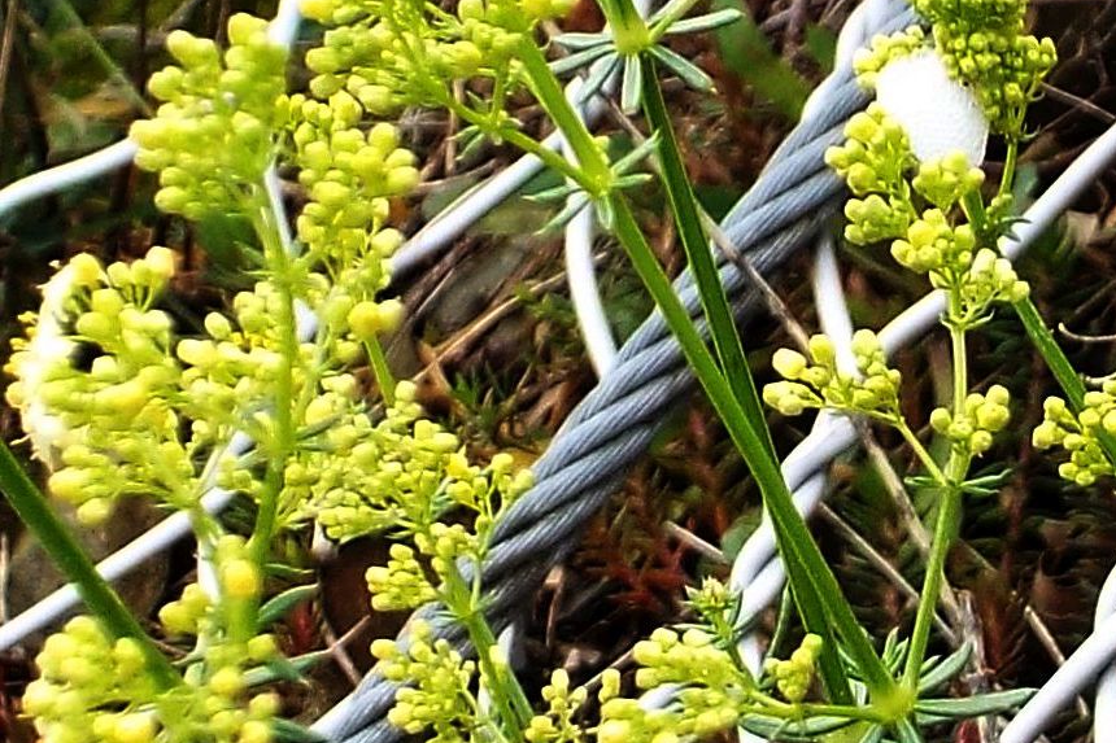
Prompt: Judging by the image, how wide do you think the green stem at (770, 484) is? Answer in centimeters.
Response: 0.3 cm.

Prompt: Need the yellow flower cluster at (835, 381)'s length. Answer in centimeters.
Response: 1.5 cm.

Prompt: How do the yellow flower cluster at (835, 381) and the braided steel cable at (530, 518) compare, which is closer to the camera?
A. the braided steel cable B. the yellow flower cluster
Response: B

